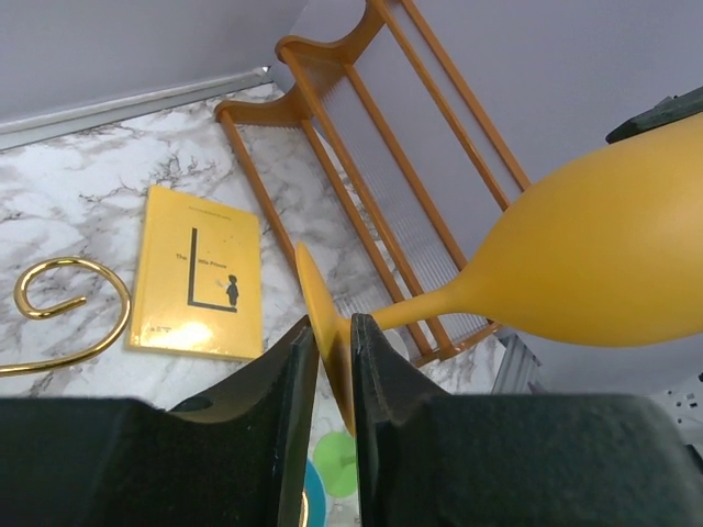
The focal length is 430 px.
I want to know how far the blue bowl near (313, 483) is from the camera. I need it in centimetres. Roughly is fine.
Around 33 centimetres.
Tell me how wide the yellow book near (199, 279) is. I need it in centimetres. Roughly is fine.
Around 15 centimetres.
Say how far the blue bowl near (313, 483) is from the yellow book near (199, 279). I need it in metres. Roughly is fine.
Around 0.29 metres.
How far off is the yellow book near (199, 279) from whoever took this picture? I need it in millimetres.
Around 518 millimetres.
